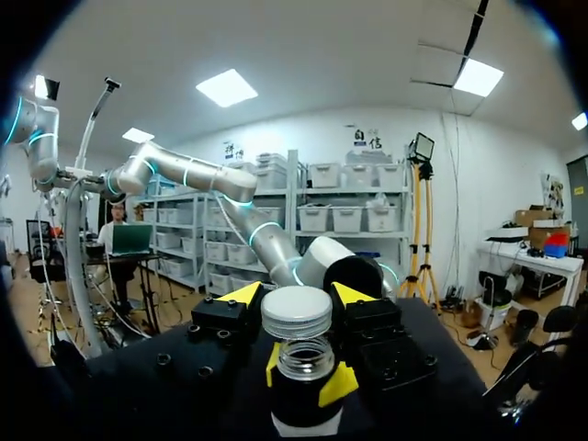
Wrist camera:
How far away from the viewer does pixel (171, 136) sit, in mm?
roughly 2943 millimetres
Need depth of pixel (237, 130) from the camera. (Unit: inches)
roughly 110.5 inches
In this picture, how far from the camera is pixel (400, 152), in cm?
roughly 205.4 centimetres
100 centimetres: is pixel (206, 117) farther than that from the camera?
yes
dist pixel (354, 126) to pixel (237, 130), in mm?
roughly 1814 millimetres
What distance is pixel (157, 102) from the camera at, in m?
roughly 1.863 metres
